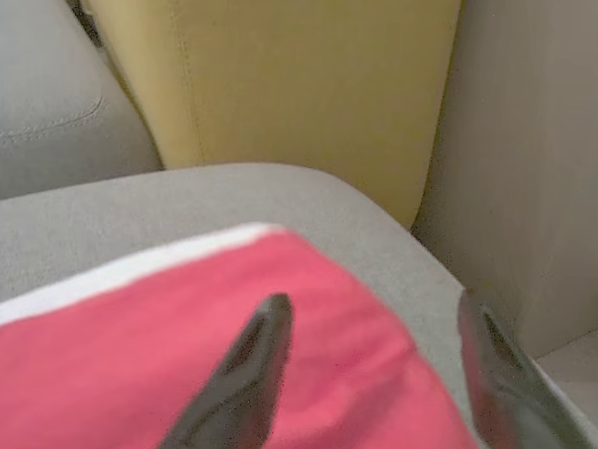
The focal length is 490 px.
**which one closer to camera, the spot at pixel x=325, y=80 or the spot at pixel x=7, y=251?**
The spot at pixel x=7, y=251, I think.

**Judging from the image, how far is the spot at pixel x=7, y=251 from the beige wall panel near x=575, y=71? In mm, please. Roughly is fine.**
It's about 457 mm.

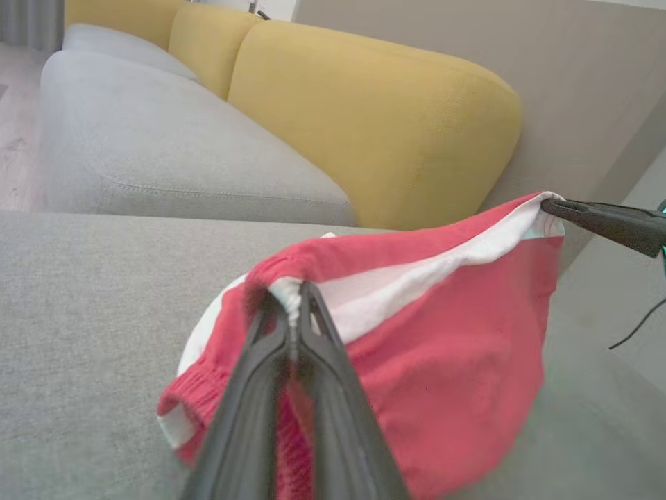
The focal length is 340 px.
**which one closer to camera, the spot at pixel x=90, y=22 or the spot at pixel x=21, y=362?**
The spot at pixel x=21, y=362, I think.

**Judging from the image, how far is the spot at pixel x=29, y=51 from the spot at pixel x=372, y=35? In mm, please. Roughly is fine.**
It's about 2736 mm.

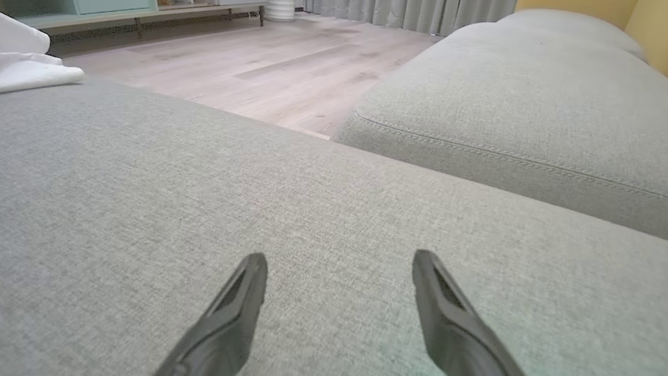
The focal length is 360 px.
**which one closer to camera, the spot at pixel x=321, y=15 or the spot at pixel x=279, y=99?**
The spot at pixel x=279, y=99, I think.

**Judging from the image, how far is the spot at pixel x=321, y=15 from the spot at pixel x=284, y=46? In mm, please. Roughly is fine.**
It's about 1618 mm.

